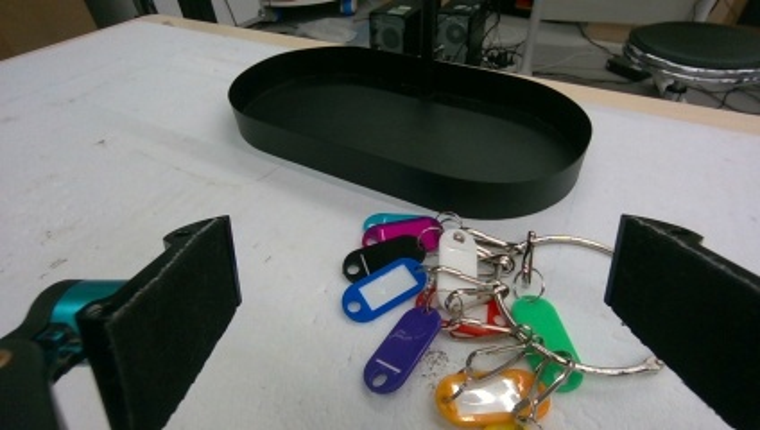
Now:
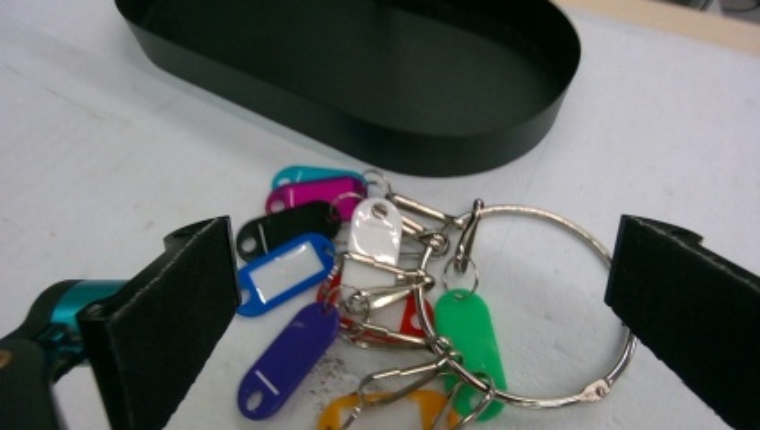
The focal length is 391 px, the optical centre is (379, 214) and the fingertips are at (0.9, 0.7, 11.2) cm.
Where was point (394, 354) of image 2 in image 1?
[485, 344]
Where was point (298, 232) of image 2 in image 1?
[392, 258]
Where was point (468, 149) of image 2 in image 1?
[516, 194]
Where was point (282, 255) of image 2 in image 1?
[382, 275]
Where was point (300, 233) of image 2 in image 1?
[394, 259]
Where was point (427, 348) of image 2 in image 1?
[513, 336]
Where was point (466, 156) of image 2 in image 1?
[515, 200]
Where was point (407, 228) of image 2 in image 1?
[479, 252]
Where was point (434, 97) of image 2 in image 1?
[479, 162]
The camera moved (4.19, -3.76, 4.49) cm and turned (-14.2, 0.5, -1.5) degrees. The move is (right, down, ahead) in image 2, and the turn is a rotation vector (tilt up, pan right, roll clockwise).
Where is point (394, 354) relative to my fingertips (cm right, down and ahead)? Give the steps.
Match in image 1: (485, 344)
Lens distortion: small
Corrected for the turn = (485, 344) rotated by (14.2, -0.5, 1.5) degrees = (474, 245)
Parallax in y = 245 − 354 = -109 px
Pixels from centre = 245 − 214 = 31 px
Depth = (focal length × move down − pixels from centre × move ahead) ÷ parallax = (391 × (-3.76) − 31 × 4.49) ÷ (-109) = (-1470.16 − 139.19) ÷ (-109) = -1609.35 ÷ (-109) = 14.8 cm
Right of the camera = (x − centre x) × depth ÷ focal length = (394 − 379) × 14.8 ÷ 391 = 0.6 cm
Down from the camera = (y − centre y) × depth ÷ focal length = (354 − 214) × 14.8 ÷ 391 = 5.3 cm
Offset = (right, down, depth) − fingertips = (0.6, 5.3, 14.8) − (0.9, 0.7, 11.2) = (-0.3, 4.6, 3.6) cm
Would closing now pinch that exact spot? no
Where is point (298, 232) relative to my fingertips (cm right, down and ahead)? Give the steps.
Match in image 1: (392, 258)
Lens distortion: small
Corrected for the turn = (392, 258) rotated by (14.2, -0.5, 1.5) degrees = (389, 161)
Parallax in x = 389 − 298 = 91 px
Pixels from centre = 389 − 379 = 10 px
Depth = (focal length × move right − pixels from centre × move ahead) ÷ parallax = (391 × 4.19 − 10 × 4.49) ÷ 91 = (1638.29 − 44.9) ÷ 91 = 1593.39 ÷ 91 = 17.5 cm
Right of the camera = (x − centre x) × depth ÷ focal length = (298 − 379) × 17.5 ÷ 391 = -3.6 cm
Down from the camera = (y − centre y) × depth ÷ focal length = (232 − 214) × 17.5 ÷ 391 = 0.8 cm
Offset = (right, down, depth) − fingertips = (-3.6, 0.8, 17.5) − (0.9, 0.7, 11.2) = (-4.5, 0.1, 6.3) cm
Would closing now pinch that exact spot? no
